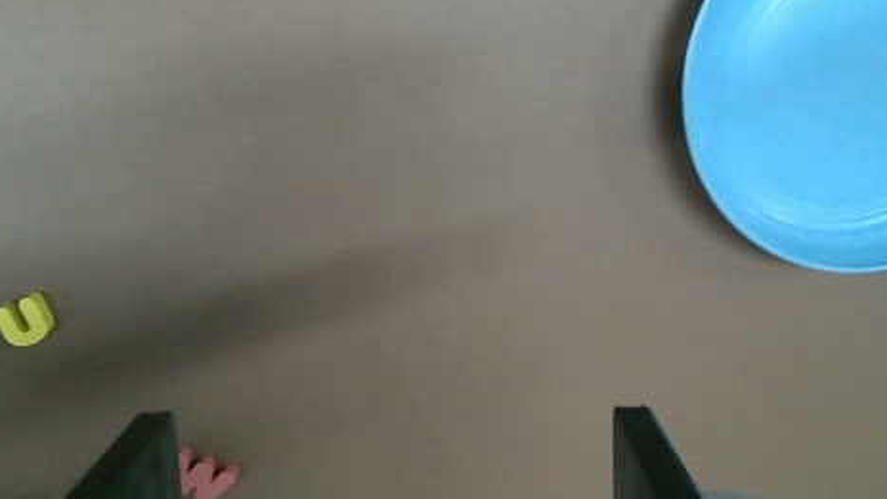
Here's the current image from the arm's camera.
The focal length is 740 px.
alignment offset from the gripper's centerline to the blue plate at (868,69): right: 9.0 in / up: 3.0 in
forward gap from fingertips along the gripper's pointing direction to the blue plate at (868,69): 8.6 in
